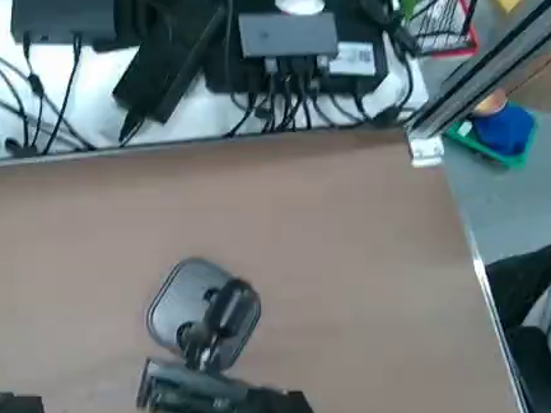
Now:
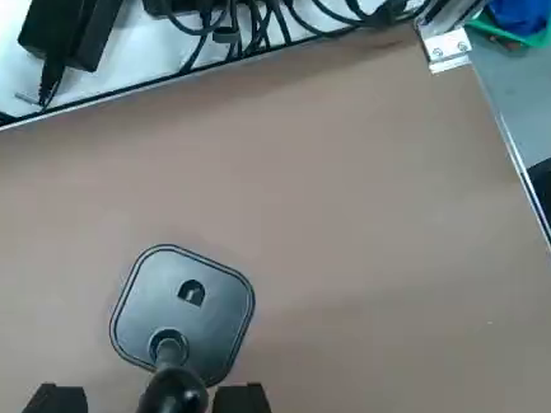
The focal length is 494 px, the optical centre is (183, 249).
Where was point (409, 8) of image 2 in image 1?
[401, 116]
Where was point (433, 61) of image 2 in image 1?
[415, 158]
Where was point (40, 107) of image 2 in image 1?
[119, 143]
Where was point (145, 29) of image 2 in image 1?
[206, 101]
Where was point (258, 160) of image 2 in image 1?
[276, 209]
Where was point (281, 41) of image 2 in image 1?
[304, 125]
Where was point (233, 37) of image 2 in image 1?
[269, 116]
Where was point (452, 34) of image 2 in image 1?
[431, 140]
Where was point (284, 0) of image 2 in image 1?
[311, 96]
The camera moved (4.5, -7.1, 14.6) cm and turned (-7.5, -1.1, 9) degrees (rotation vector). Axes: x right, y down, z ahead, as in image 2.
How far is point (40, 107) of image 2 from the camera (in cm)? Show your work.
Same point in image 1: (119, 143)
Lens distortion: small
Corrected for the turn = (119, 143) rotated by (7.5, 1.1, -9) degrees = (105, 85)
Shift in x = 105 - 40 = 65 px
Pixels from centre = 105 - 183 = -78 px
Depth = (focal length · move right - pixels from centre · move ahead) / shift = (494 · 4.5 - (-78) · 14.6) / 65 = (2223 - (-1138.8)) / 65 = 3361.8 / 65 = 51.7 cm
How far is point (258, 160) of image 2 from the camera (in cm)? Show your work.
Same point in image 1: (276, 209)
Lens distortion: small
Corrected for the turn = (276, 209) rotated by (7.5, 1.1, -9) degrees = (275, 127)
Shift in y = 127 - 160 = -33 px
Pixels from centre = 127 - 249 = -122 px
Depth = (focal length · move down - pixels from centre · move ahead) / shift = (494 · (-7.1) - (-122) · 14.6) / (-33) = (-3507.4 - (-1781.2)) / (-33) = -1726.2 / (-33) = 52.3 cm
